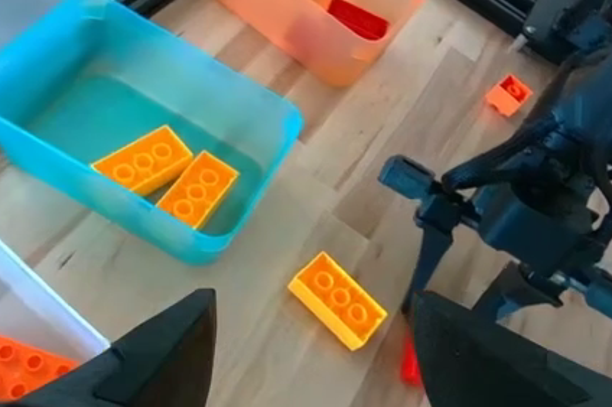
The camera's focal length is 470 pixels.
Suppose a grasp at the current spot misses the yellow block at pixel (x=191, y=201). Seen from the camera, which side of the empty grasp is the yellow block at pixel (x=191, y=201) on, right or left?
left

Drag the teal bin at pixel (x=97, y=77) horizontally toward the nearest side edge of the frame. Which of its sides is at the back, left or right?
right

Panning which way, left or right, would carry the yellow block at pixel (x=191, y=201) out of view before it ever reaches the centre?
right

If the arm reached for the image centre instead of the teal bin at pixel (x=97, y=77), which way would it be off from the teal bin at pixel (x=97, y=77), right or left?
right

